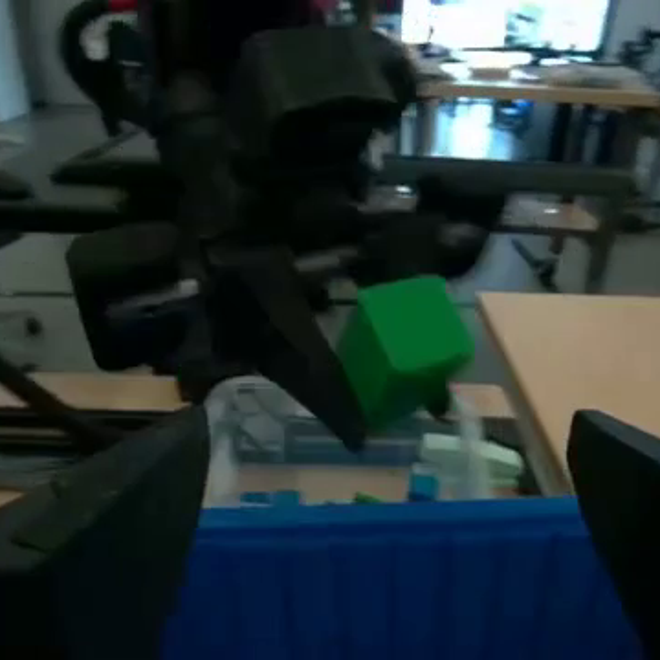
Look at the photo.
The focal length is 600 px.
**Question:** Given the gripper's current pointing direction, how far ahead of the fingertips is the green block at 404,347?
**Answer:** About 7.5 centimeters.

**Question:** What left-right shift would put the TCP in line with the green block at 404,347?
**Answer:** 1.0 centimeters to the right.

